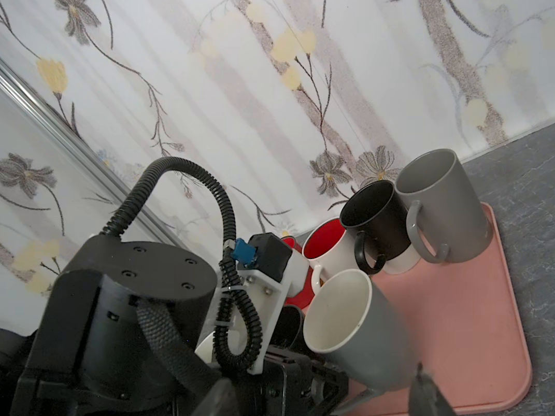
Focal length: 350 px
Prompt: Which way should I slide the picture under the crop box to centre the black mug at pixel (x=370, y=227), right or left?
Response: Left

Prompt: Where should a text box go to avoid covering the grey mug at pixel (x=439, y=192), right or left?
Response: Left

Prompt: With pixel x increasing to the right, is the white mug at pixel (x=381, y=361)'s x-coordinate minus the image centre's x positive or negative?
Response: Positive

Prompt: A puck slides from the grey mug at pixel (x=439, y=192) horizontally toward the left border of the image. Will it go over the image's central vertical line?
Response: Yes

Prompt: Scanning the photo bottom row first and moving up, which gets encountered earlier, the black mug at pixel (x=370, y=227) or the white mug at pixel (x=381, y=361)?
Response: The white mug

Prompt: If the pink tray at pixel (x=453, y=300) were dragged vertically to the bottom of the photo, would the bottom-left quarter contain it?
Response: No

